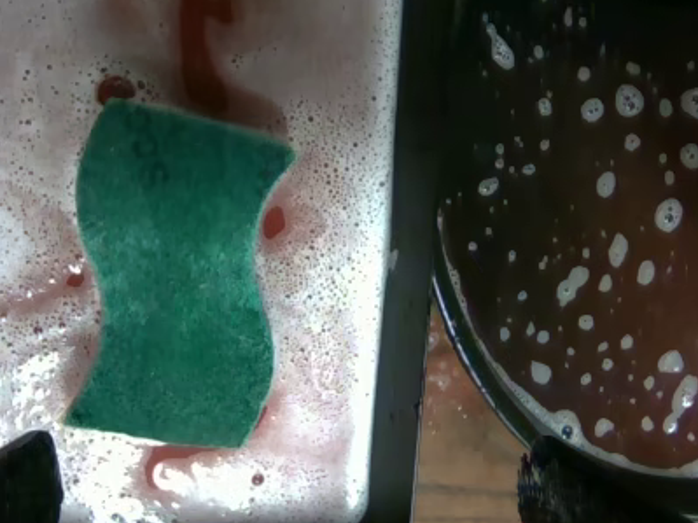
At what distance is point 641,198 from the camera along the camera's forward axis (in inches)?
10.77

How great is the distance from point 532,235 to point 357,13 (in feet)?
0.40

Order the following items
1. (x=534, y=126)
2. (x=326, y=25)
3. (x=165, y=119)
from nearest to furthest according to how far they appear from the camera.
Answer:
1. (x=165, y=119)
2. (x=326, y=25)
3. (x=534, y=126)

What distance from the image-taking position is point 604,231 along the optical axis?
27.0 cm

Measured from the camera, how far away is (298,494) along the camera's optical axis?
23.7 cm

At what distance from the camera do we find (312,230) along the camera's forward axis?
0.742 feet

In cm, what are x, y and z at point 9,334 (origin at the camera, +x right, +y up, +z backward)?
(-12.4, -2.7, -19.6)

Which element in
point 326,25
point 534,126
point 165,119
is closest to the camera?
point 165,119

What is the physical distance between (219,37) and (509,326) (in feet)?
0.56

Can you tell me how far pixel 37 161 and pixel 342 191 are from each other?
0.374 feet

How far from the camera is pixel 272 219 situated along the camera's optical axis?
0.22 metres

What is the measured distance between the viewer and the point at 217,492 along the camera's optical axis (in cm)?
22.6

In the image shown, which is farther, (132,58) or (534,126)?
(534,126)

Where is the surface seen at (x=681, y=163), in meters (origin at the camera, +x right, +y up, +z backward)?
(0.153, 0.045, -0.278)

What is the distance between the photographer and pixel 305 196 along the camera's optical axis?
22.4 centimetres

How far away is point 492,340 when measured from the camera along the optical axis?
0.26 m

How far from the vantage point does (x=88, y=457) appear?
0.686 ft

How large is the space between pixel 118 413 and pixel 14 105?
11.5 cm

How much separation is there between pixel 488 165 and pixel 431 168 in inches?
1.10

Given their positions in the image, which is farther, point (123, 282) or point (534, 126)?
point (534, 126)

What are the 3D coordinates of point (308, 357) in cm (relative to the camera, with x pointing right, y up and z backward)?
(-1.7, -3.9, -23.1)

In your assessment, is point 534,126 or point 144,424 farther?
point 534,126

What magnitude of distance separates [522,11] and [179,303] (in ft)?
0.60
